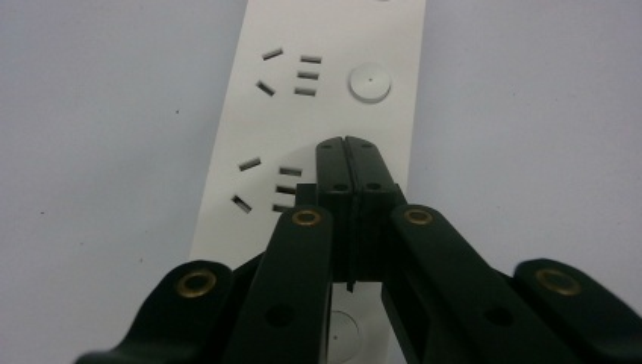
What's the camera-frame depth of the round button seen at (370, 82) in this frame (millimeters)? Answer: Its depth is about 114 millimeters.
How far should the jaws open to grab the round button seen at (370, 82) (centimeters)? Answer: My estimate is 1.5 centimeters.
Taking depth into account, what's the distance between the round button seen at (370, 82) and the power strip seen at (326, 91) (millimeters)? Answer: Best guess: 16 millimeters.
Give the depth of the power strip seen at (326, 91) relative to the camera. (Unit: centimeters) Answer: About 11.5 centimeters.
